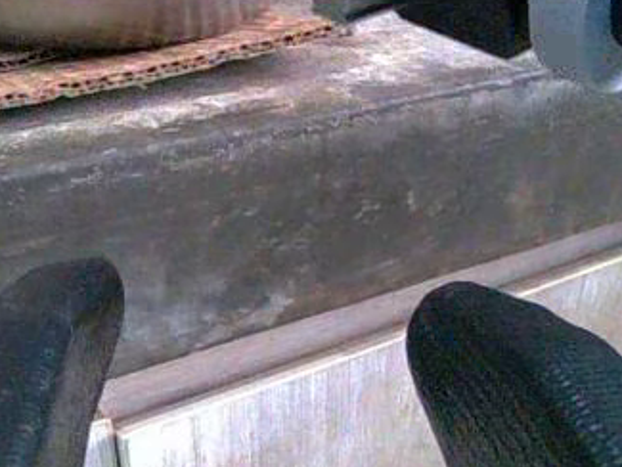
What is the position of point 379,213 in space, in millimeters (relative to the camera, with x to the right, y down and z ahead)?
(22, -7, 266)

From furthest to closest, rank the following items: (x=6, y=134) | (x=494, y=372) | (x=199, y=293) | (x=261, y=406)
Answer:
(x=261, y=406), (x=199, y=293), (x=6, y=134), (x=494, y=372)

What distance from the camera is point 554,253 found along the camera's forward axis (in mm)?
329

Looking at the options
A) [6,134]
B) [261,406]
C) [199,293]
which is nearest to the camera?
[6,134]

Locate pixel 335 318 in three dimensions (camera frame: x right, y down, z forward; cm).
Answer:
(0.8, 3.0, 27.9)

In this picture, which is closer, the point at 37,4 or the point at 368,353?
the point at 37,4

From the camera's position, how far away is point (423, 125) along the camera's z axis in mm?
258

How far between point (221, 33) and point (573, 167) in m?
0.141

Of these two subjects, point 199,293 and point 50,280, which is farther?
point 199,293

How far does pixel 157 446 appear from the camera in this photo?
256mm

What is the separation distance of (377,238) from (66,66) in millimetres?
120

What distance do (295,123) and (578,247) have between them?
0.515ft

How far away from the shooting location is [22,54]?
0.258 m

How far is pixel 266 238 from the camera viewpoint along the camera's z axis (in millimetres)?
245

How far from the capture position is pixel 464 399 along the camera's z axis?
91 millimetres

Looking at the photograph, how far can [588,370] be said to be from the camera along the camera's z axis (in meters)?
0.077

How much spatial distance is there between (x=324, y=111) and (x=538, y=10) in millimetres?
114

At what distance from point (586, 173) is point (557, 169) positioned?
1.7cm

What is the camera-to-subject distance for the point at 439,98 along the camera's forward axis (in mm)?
258

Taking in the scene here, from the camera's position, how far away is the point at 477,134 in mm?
273

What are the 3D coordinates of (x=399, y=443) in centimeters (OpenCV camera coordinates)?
(3.5, 8.4, 32.2)

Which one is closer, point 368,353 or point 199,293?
point 199,293

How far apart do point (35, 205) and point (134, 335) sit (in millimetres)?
56
